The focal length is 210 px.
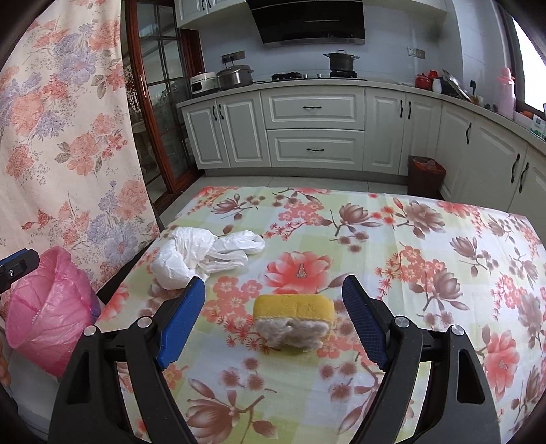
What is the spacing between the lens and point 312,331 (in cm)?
14.1

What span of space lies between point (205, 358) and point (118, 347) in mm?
140

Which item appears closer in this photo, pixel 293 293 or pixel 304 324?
pixel 304 324

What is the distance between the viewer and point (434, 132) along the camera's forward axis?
41.37 inches

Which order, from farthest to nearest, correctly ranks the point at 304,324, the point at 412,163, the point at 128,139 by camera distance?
the point at 412,163
the point at 128,139
the point at 304,324

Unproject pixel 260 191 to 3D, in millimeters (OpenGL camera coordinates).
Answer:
(-26, 66, -393)

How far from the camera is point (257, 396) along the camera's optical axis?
0.452 feet

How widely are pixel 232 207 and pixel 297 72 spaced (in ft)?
5.035

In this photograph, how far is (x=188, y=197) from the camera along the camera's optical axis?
172.5 cm

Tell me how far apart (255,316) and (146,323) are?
95mm

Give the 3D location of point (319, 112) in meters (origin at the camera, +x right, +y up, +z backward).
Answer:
(0.315, 0.784, -1.281)

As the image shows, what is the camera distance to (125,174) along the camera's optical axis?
1.639ft

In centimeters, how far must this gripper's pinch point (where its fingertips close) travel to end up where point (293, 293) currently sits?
9.9

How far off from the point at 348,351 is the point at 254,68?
216.5cm

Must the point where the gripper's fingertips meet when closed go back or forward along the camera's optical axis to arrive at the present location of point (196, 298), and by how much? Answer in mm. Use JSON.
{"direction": "back", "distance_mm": 26}

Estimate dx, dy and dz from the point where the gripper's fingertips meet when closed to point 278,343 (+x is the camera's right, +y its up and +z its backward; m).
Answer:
(0.002, -0.065, -0.033)

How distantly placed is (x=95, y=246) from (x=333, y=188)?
147.1 cm

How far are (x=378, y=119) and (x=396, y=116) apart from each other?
133 mm

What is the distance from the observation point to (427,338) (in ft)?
0.200

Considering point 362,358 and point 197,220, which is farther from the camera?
point 197,220

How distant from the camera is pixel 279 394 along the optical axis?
5.41 inches

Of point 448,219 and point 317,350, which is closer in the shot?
point 317,350

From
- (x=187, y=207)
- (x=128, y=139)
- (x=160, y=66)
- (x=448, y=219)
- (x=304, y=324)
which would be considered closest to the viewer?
(x=304, y=324)

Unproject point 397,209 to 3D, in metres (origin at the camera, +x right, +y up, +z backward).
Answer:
(0.200, 0.027, -0.300)

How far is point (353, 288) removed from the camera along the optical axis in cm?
10.1

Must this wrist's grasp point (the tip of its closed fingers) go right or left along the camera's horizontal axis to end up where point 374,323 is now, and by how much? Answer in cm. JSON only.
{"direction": "right", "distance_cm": 4.0}

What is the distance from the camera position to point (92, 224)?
16.06 inches
